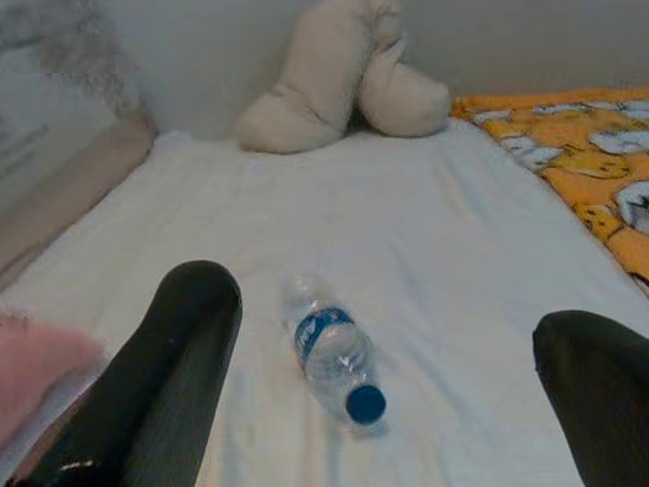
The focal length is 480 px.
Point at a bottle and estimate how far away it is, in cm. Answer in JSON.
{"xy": [333, 349], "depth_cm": 39.3}
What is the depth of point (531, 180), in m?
0.785
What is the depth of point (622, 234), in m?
0.602
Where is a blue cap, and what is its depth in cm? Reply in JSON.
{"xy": [364, 404], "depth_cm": 35.9}
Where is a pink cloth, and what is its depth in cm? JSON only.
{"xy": [18, 357], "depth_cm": 36.9}
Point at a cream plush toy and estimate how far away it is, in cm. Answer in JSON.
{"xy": [346, 45], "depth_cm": 97.2}
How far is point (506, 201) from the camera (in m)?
0.726
